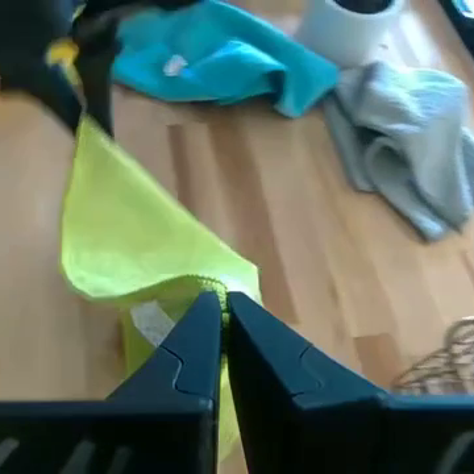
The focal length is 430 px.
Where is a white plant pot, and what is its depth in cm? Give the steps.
Position in the image: (340, 32)
Endpoints: (295, 34), (383, 34)
Apparent span = 383 − 295 = 88 px
True span ≈ 10.0 cm
Distance = focal length × true span ÷ apparent span = 430 × 10.0 ÷ 88 = 48.9 cm
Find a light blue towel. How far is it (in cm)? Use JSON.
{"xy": [206, 53], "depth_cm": 47.8}
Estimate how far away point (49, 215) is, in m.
0.401
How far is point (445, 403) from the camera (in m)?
0.035
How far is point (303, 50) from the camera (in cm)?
46.9
